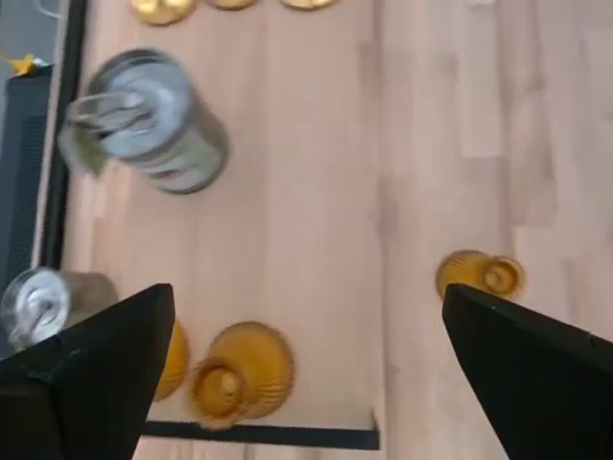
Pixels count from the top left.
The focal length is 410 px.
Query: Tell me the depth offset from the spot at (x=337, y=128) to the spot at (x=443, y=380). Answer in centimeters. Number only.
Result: 9.8
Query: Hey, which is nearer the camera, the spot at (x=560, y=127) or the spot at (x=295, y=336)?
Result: spot at (x=295, y=336)
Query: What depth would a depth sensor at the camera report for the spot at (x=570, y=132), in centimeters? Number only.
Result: 47.2
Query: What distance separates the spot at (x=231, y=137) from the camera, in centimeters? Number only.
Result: 34.3
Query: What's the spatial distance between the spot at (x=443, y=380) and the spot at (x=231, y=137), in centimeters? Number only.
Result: 32.3
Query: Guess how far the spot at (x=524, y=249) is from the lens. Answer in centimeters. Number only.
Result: 45.4
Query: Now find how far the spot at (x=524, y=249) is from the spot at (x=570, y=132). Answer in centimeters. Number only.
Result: 14.2
